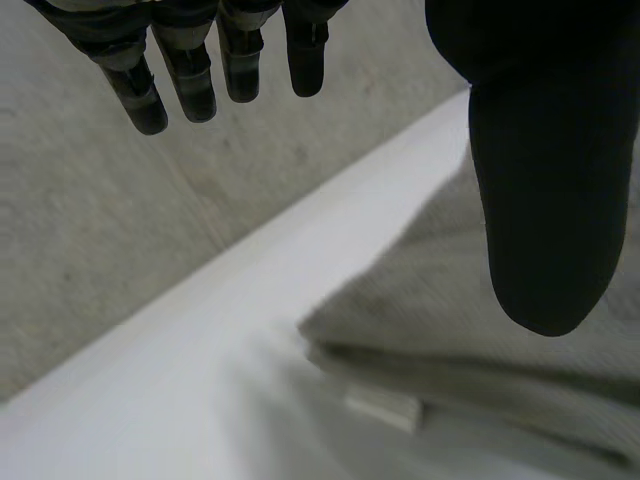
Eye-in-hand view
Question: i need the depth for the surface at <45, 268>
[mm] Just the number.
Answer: 539

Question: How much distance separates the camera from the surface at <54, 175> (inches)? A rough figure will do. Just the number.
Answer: 21

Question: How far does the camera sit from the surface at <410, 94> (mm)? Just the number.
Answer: 839

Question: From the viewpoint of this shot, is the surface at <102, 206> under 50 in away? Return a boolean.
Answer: true

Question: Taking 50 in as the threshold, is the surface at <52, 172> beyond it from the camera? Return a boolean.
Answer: false

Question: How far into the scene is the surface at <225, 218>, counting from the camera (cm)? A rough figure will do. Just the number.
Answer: 66

